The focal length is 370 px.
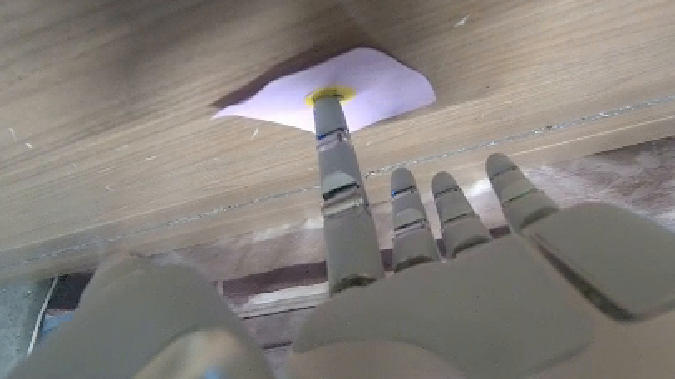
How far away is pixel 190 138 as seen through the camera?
20.4 centimetres

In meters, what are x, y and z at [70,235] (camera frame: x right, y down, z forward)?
(-0.277, 0.043, 0.434)

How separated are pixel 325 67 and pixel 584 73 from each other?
0.503 feet

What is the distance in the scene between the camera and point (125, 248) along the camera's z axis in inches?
24.29

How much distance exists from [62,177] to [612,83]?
0.337 m

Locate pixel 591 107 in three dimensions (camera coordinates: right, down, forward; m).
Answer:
(0.194, -0.058, 0.260)

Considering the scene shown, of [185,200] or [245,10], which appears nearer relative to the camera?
[245,10]

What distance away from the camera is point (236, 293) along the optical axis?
0.700m

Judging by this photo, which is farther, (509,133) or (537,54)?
(509,133)

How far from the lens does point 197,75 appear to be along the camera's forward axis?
0.141 metres

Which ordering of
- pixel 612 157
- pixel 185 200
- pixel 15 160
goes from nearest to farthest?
pixel 15 160
pixel 185 200
pixel 612 157

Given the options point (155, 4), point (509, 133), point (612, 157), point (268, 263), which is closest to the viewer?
point (155, 4)

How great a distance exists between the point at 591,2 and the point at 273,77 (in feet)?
0.404

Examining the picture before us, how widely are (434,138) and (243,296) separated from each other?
51.8cm

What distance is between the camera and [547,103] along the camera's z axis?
23.5 centimetres

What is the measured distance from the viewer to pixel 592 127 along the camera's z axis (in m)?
0.331

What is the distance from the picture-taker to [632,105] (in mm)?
274

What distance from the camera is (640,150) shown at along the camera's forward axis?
19.00 inches

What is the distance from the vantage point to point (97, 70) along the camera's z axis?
0.130m

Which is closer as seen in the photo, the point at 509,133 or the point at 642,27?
the point at 642,27

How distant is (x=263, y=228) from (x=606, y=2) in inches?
24.62

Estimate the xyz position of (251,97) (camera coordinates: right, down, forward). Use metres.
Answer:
(-0.035, -0.036, 0.163)

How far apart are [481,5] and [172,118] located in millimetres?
136
